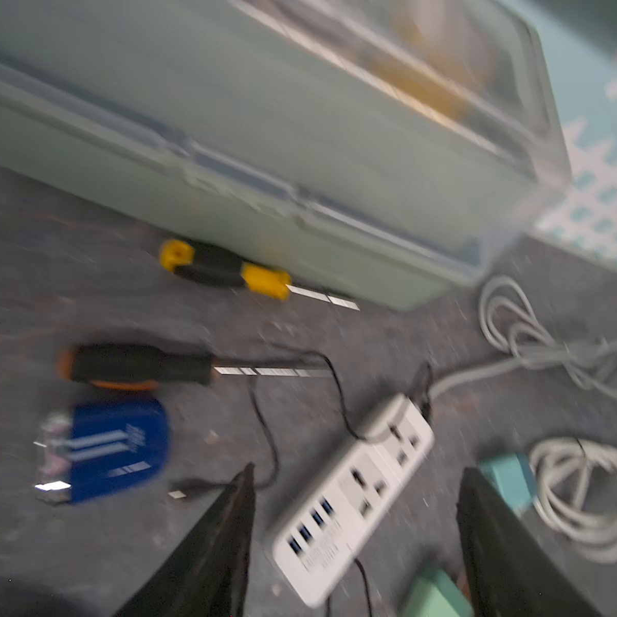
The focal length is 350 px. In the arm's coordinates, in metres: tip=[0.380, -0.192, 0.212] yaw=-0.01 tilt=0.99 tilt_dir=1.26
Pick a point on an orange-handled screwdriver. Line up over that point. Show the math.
Orange-handled screwdriver: at (137, 366)
Spot straight below the gripper: (243, 486)
Gap right in the picture ≈ -0.087 m
Gap up in the picture ≈ 0.071 m
Picture right, in the arm's axes = (cos(yaw), sin(yaw)) = (cos(-0.01), sin(-0.01)) = (1.000, -0.010)
Picture up, in the arm's axes = (-sin(yaw), cos(yaw)) = (0.010, 1.000)
Move = gap right × picture right + gap up × picture up = -0.087 × (1.000, -0.010) + 0.071 × (0.010, 1.000) = (-0.086, 0.072) m
New position = tip + move = (0.380, -0.192) + (-0.086, 0.072) = (0.294, -0.120) m
Distance to move = √((-0.086)² + 0.072²) = 0.112 m
Already lined up (within 0.02 m)? 0.112 ≥ 0.02, so no
